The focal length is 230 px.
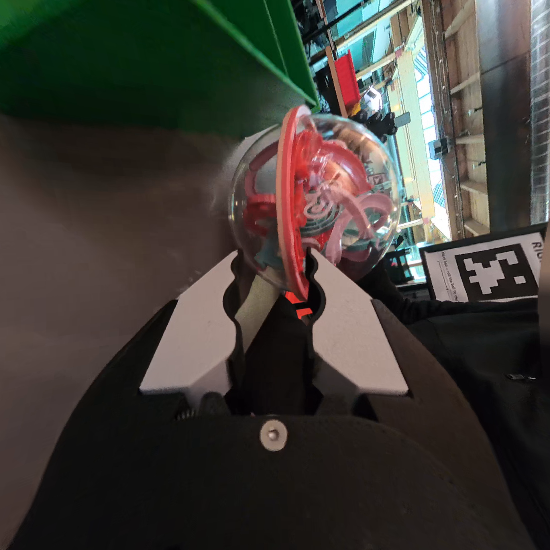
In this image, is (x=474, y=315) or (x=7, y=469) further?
(x=474, y=315)

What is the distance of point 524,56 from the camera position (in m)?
2.821

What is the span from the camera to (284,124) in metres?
0.146

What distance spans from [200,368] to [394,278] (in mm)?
2677

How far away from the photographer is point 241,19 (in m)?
0.265

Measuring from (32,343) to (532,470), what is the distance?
0.347 meters

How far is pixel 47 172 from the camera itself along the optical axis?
0.114 meters

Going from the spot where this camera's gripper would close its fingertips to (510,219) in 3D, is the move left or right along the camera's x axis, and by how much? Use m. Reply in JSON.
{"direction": "right", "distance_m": 3.547}

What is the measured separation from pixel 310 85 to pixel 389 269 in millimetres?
2513

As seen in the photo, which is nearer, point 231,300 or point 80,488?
point 80,488

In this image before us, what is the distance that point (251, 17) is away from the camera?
26.2cm

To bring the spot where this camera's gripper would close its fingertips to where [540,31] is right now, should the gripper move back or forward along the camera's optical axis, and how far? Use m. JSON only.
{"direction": "forward", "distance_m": 2.247}

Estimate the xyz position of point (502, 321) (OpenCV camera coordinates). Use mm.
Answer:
(334, 68, 339)

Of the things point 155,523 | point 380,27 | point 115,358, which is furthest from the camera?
point 380,27

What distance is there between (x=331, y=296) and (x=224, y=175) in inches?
8.41

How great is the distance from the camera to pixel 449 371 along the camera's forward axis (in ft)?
0.940

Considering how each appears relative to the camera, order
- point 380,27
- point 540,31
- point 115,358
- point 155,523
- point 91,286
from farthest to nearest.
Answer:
1. point 380,27
2. point 540,31
3. point 91,286
4. point 115,358
5. point 155,523

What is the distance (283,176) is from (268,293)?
0.568 ft

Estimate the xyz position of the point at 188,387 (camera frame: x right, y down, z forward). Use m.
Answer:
(-0.023, 0.030, 0.062)

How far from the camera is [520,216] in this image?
340.0cm

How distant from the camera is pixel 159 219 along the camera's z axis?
16.6 centimetres

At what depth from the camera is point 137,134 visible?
6.48 inches

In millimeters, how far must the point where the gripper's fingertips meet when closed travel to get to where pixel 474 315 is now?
394

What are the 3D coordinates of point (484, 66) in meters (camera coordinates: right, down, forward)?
(2.703, -2.692, 2.973)

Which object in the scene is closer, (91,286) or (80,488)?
(80,488)

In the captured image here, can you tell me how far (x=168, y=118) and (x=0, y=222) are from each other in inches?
4.77

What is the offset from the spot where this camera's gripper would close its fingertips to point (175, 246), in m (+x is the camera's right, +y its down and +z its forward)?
(-0.075, -0.006, 0.022)
